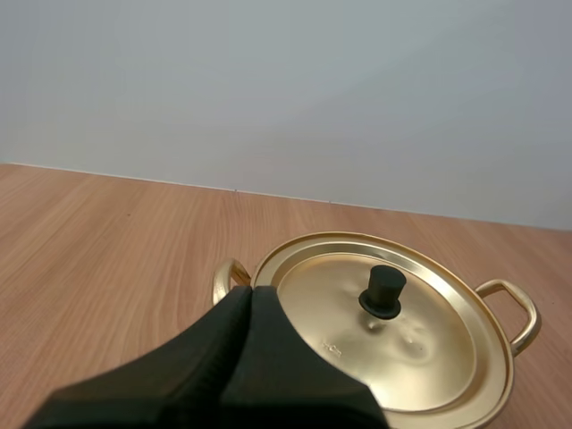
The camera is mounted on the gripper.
Tell which is farther away: the surface at (321, 326) or the surface at (20, 103).
the surface at (20, 103)
How far from the camera would you say the surface at (110, 228) is, in mm? Roughly is fine.
roughly 375 mm
Report the depth value at the surface at (505, 114). In mm, please. Roughly is fine.
roughly 461 mm
Can you tell how far the surface at (454, 23) is from the camera, in mm? Roughly is fine.
roughly 399 mm
depth from camera for the surface at (49, 54)
In mm, please. Roughly is fine.
roughly 392 mm
How far do you reckon the surface at (110, 228) is from the surface at (505, 114), in mm? Roughly is fine.
roughly 512 mm
What's the camera depth reading for the surface at (69, 213), in mm? Roughly is fine.
roughly 385 mm
Now find how far the surface at (49, 54) is from the surface at (69, 213). In mm, please. Roughly is fine.
roughly 183 mm
